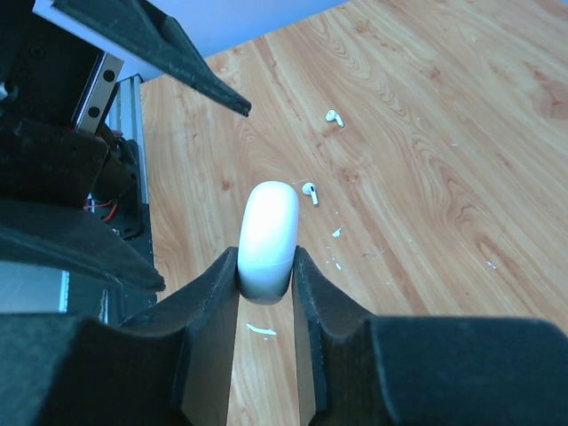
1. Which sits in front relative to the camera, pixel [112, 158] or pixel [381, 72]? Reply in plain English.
Checking pixel [112, 158] against pixel [381, 72], the one with less depth is pixel [112, 158].
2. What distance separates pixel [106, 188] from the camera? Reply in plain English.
By my estimate, pixel [106, 188] is 47.8cm from the camera.
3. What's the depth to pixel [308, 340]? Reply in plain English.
The distance from the camera to pixel [308, 340] is 7.5cm.
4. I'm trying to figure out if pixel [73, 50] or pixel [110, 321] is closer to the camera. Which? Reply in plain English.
Weighing pixel [73, 50] against pixel [110, 321] for camera distance, the nearer is pixel [73, 50].
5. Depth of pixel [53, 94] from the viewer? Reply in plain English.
Measured from the camera, pixel [53, 94] is 16.4cm away.
